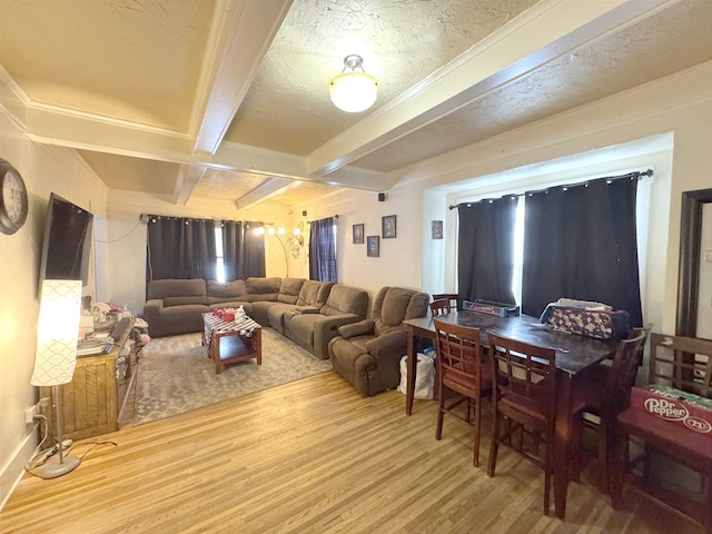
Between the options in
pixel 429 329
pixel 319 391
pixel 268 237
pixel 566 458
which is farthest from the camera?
pixel 268 237

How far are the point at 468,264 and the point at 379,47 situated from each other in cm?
261

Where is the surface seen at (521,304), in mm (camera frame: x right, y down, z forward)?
(1726, 389, 3072)

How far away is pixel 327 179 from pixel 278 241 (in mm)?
3784

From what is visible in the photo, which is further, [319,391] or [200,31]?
[319,391]

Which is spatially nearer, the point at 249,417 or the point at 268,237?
the point at 249,417

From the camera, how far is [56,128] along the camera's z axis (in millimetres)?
2221

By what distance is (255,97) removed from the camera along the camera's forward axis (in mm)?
2059

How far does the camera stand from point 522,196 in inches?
120

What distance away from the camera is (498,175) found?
2.91 m

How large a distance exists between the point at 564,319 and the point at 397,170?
262cm

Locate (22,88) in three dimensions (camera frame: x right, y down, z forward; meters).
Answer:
(-2.22, -1.19, 1.96)

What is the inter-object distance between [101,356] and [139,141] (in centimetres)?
180

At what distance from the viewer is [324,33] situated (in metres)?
1.48

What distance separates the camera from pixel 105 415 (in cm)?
234

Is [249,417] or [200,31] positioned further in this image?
[249,417]

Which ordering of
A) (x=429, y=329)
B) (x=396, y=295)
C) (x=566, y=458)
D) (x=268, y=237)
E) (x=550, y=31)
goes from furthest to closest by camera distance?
(x=268, y=237) → (x=396, y=295) → (x=429, y=329) → (x=566, y=458) → (x=550, y=31)

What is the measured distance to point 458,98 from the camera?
177 centimetres

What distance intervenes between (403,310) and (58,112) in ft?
11.6

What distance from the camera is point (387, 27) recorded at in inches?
56.3

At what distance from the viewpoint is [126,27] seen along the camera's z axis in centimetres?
142

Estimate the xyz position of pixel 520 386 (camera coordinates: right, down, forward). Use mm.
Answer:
(1032, 752, 1851)

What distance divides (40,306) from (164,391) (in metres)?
1.44
